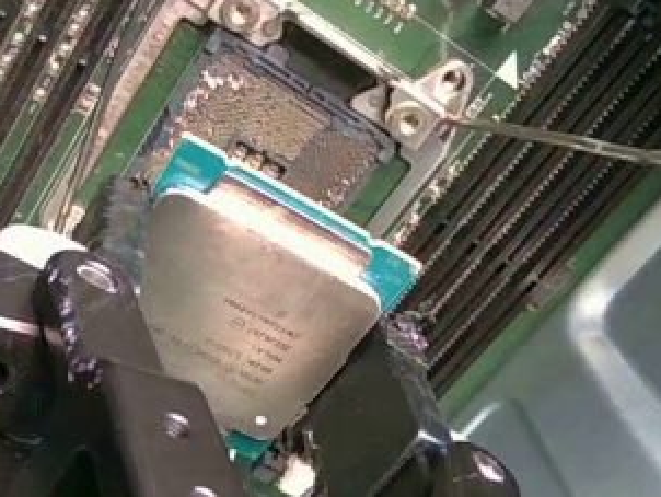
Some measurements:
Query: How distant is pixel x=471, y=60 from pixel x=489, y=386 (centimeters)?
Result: About 9.0 centimeters, straight-line.
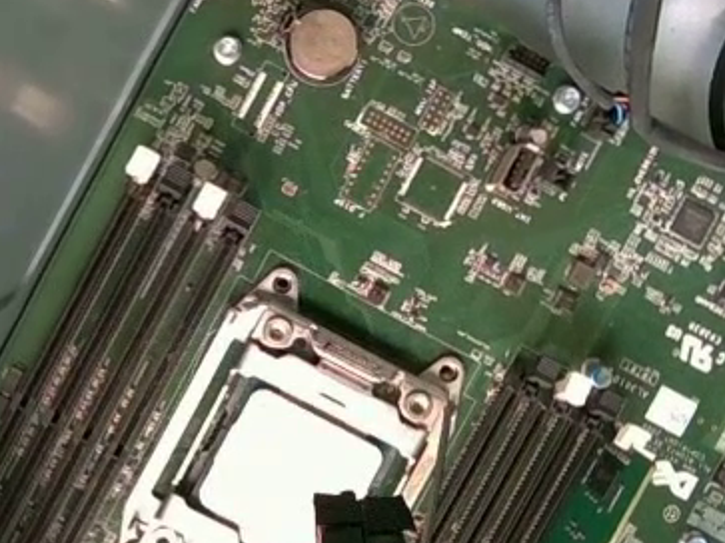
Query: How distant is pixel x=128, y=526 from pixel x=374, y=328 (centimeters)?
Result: About 9.3 centimeters, straight-line.
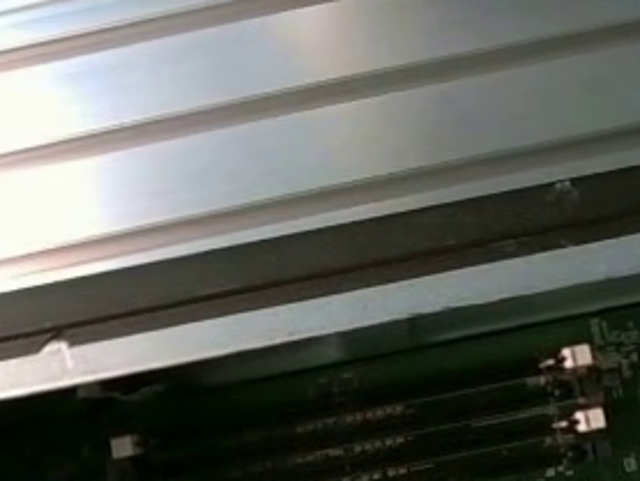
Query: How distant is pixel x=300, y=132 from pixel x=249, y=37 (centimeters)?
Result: About 3.9 centimeters, straight-line.
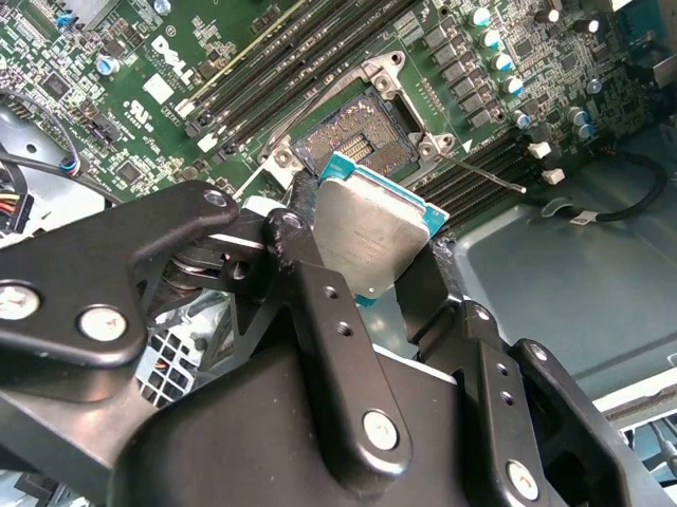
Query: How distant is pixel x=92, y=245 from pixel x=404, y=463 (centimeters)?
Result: About 6.3 centimeters, straight-line.
